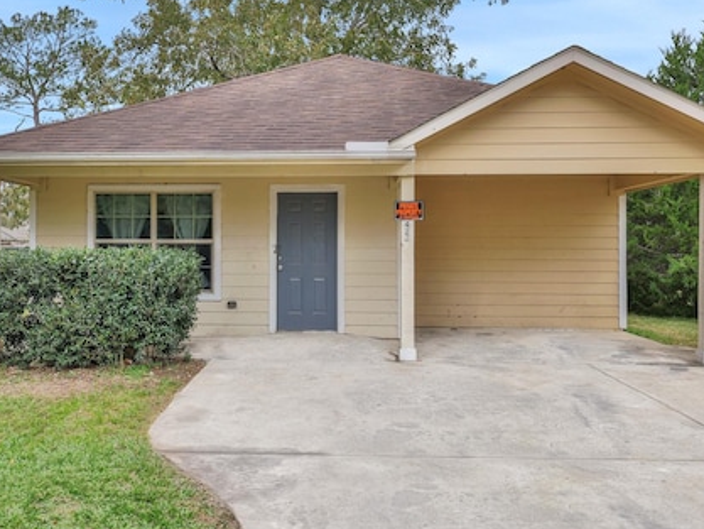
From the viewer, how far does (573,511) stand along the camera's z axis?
9.89 ft

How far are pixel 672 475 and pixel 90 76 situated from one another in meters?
21.6

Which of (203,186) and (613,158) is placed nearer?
(613,158)

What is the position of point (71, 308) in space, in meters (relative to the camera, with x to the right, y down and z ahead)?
(-2.91, 0.45, 5.60)

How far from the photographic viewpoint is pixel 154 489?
2.95 meters

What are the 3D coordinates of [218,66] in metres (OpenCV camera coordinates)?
(-4.05, -5.97, 16.62)

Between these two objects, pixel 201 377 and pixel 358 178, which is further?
pixel 358 178

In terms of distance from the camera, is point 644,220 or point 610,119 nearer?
point 610,119

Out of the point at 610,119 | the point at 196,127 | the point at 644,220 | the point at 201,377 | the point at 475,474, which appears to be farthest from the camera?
the point at 644,220

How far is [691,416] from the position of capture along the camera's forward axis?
4.74 m

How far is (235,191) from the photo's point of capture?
7.96 metres

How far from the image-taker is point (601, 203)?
365 inches

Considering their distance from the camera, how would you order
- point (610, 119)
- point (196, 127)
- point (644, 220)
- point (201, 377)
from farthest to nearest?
point (644, 220)
point (196, 127)
point (610, 119)
point (201, 377)

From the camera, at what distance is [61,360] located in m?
5.58

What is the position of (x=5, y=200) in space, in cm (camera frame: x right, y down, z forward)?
(-1472, -273, 2262)

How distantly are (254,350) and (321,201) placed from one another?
7.94 feet

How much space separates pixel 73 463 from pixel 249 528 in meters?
1.30

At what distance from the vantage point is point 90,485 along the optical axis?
9.61ft

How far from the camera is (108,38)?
19138mm

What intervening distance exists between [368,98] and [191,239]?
3.58 meters

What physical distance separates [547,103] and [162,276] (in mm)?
4670

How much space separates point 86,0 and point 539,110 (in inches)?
717

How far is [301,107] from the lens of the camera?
861 cm
